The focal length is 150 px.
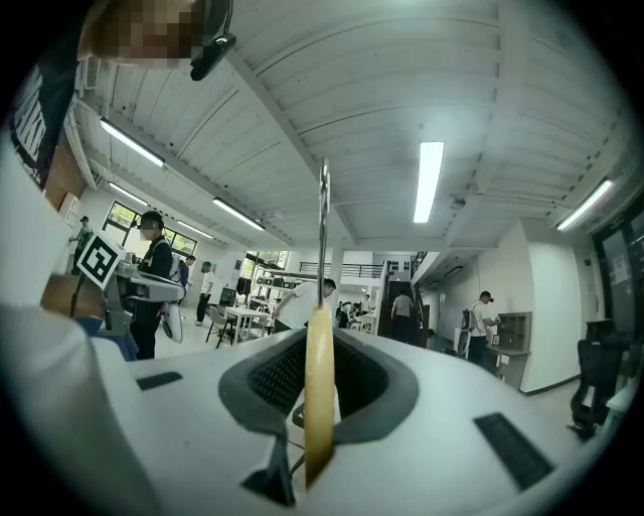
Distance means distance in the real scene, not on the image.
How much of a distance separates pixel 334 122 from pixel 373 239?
2542 mm

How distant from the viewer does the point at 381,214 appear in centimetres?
241.1

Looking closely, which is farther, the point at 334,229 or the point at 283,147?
the point at 334,229

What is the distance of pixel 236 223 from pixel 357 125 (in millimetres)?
3568

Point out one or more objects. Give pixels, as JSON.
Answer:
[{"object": "metal hook", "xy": [323, 233]}]

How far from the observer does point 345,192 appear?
208.8cm

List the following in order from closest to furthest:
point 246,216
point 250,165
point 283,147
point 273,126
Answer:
point 273,126, point 283,147, point 250,165, point 246,216

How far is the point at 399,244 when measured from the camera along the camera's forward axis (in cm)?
302.5

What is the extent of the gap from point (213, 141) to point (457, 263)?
5.858m

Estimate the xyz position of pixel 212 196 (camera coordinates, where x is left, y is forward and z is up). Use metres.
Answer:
(1.885, 2.175, 1.029)

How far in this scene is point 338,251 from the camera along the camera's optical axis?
3.533m

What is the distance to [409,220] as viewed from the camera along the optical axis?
240.5 cm

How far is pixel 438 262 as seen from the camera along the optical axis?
128.56 inches

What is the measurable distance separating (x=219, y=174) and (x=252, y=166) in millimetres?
672

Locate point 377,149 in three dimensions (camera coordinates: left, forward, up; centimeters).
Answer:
(-56.8, 133.1, 109.7)

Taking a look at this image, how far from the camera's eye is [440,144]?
2.576 ft

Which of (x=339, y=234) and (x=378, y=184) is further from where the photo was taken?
(x=339, y=234)

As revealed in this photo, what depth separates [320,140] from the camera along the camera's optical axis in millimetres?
1351
